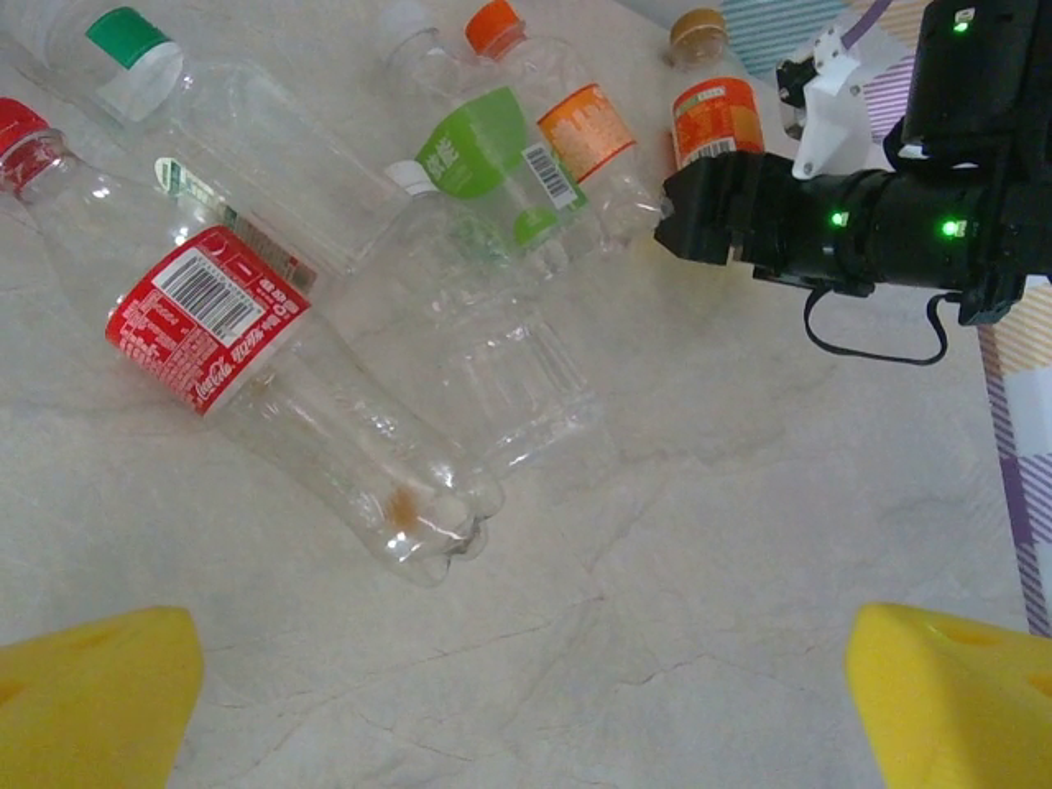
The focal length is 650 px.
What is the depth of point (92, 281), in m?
0.243
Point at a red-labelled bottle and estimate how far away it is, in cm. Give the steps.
Position in the image: (281, 388)
Edges: (181, 398), (277, 277)
Apparent size = √((277 - 181)² + (398 - 277)²) = 154 px
Physical size ≈ 5.8 cm
Depth = focal length × physical size / apparent size = 650 × 5.8 / 154 = 24.5 cm
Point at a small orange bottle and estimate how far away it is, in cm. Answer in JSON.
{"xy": [717, 115], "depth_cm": 41.8}
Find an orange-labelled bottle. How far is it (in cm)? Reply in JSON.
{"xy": [576, 124], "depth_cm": 35.1}
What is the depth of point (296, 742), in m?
0.266
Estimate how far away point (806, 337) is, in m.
0.501
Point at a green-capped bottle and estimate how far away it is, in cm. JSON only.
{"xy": [214, 140], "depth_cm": 26.7}
